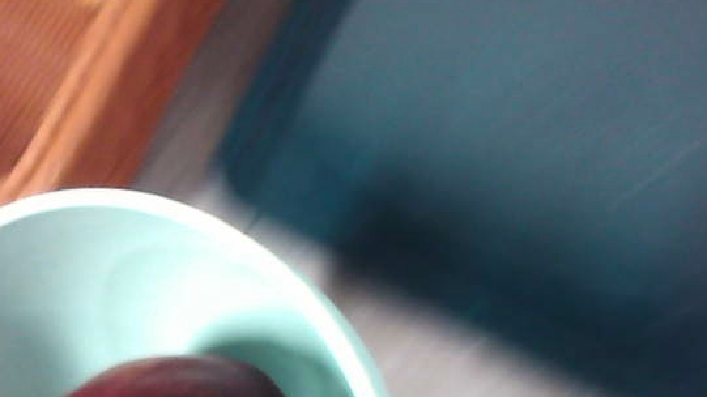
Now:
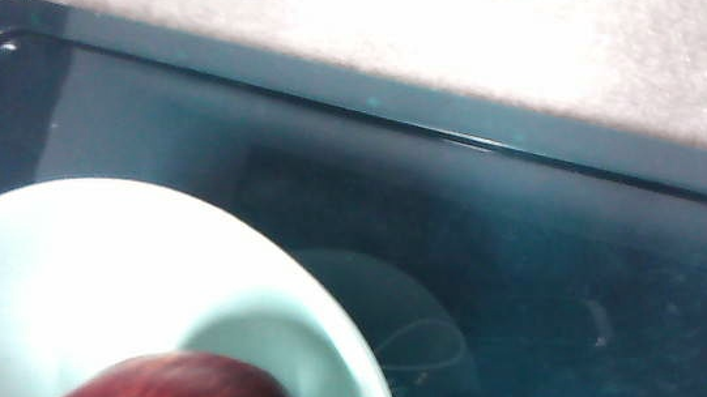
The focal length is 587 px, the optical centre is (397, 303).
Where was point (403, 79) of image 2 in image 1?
out of view
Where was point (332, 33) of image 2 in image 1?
out of view
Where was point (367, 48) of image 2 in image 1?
out of view
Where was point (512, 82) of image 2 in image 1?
out of view
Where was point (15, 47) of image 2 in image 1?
out of view
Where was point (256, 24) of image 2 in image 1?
out of view
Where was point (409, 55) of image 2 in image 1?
out of view
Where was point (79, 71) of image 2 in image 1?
out of view
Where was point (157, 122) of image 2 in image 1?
out of view
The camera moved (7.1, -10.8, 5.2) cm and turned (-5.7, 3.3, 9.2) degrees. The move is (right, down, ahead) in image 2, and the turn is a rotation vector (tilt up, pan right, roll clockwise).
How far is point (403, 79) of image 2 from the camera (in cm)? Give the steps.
Same point in image 1: out of view, so can't triangulate
Estimated depth ≈ 15.4 cm
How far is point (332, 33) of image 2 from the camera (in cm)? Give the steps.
Same point in image 1: out of view, so can't triangulate
Estimated depth ≈ 15.9 cm
